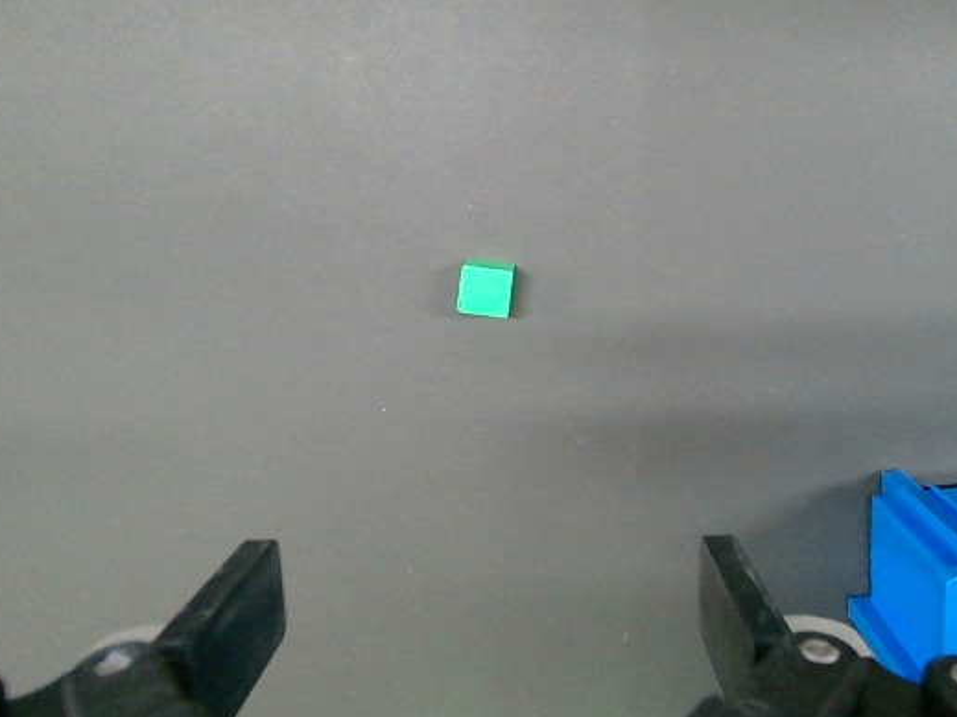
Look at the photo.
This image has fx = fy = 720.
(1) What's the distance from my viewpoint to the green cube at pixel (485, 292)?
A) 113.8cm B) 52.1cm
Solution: B
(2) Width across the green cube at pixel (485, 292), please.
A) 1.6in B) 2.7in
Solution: A
